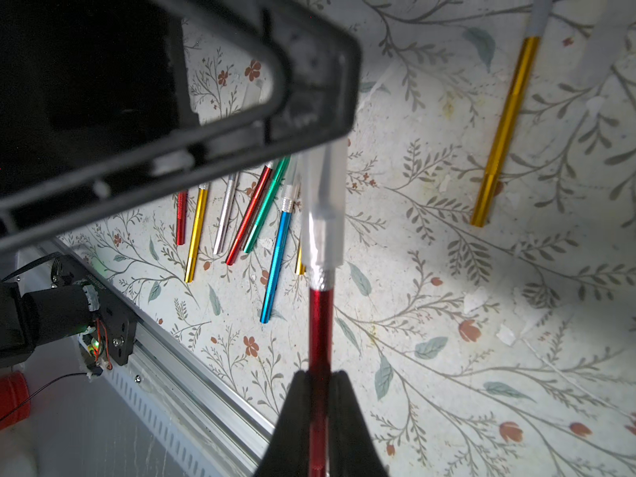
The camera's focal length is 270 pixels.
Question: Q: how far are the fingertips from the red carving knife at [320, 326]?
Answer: 31 mm.

